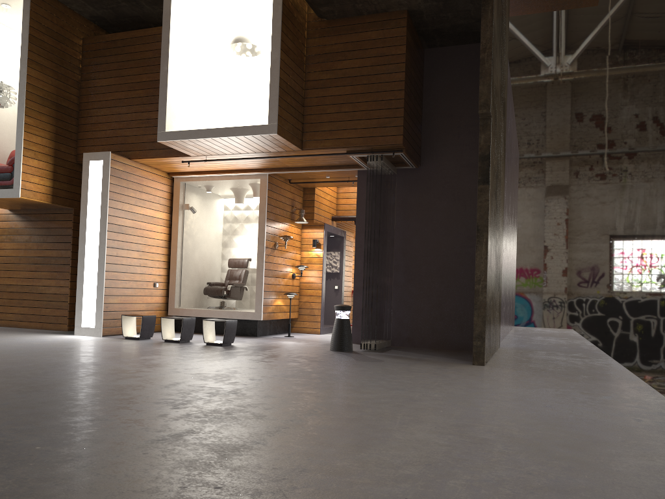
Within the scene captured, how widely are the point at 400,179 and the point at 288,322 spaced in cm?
399

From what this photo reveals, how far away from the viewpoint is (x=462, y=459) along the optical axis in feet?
9.87

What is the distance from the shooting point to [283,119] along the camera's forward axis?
27.2 ft

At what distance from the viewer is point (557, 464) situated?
298cm

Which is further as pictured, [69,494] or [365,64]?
[365,64]

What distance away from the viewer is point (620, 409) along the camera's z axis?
15.3 ft

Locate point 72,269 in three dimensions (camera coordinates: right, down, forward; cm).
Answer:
(-471, -15, 1041)

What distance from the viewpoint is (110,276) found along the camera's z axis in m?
9.67

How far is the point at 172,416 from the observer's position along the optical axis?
3.79m

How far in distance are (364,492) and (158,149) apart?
861 cm

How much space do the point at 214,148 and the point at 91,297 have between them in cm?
326

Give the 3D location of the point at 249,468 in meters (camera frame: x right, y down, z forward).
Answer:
(-0.39, 0.90, 2.72)

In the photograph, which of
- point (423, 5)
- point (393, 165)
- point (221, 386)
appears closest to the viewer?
point (221, 386)

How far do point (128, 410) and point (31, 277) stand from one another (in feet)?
26.3

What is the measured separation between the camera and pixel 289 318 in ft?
36.2

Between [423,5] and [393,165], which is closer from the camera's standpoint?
[423,5]

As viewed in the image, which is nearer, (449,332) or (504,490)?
(504,490)

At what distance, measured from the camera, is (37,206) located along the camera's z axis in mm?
10298

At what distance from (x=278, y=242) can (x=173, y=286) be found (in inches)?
87.5

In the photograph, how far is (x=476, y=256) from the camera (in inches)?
292

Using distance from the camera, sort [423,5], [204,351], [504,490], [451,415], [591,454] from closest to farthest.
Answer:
[504,490]
[591,454]
[451,415]
[204,351]
[423,5]

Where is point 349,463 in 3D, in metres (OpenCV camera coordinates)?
(0.08, 0.92, 2.87)

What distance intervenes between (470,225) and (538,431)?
6.07 metres
